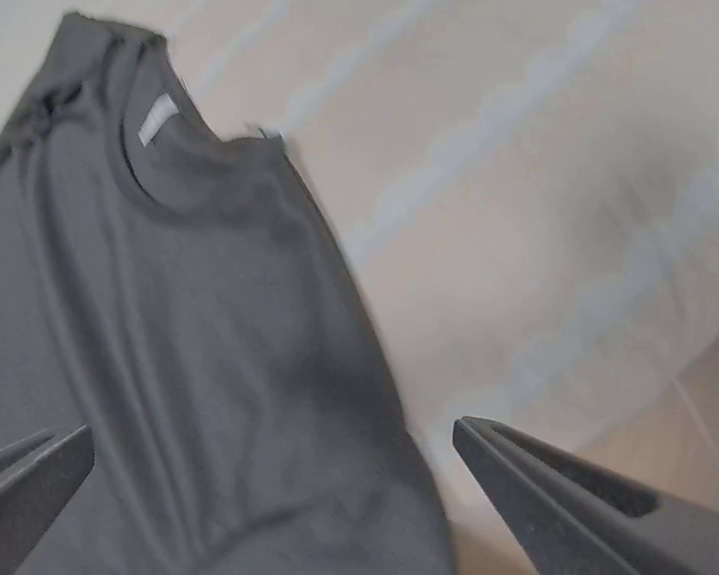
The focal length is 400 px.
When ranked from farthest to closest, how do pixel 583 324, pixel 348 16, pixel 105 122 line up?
pixel 105 122, pixel 348 16, pixel 583 324

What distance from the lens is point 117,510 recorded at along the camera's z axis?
169mm

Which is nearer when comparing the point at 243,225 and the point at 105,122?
the point at 243,225

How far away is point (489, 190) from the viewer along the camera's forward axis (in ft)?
0.490

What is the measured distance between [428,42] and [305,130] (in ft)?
0.241

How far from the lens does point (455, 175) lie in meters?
0.154

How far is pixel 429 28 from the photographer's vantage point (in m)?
0.169

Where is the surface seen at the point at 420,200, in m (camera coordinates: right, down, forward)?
(0.025, -0.034, 0.157)

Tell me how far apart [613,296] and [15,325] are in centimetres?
35.0

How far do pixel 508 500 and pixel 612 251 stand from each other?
0.096 m

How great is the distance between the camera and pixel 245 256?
172mm

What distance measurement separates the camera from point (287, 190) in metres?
0.170

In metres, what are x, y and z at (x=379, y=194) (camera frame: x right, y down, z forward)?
(0.009, -0.038, 0.163)

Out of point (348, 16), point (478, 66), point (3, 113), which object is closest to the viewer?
point (478, 66)

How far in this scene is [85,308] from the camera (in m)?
0.199

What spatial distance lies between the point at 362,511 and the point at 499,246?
0.105 meters

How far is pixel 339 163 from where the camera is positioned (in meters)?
0.171

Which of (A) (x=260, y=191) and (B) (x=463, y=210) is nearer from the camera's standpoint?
(B) (x=463, y=210)

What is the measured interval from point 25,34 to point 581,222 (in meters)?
0.676

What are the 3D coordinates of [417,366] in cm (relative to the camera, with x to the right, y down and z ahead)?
(2.2, 2.9, 14.8)

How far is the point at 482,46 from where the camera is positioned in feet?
0.524

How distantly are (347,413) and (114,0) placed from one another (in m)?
0.426

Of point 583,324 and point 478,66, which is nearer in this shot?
point 583,324
